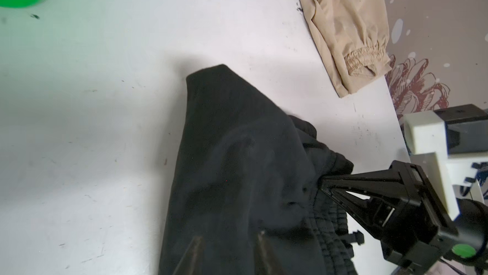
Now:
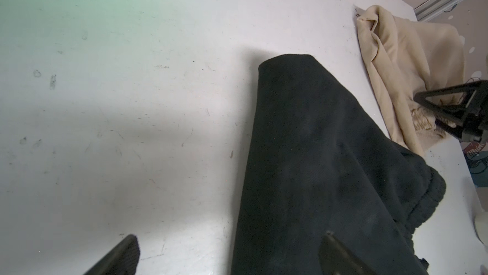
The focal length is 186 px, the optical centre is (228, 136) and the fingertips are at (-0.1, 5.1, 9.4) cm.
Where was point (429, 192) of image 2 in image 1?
[329, 175]
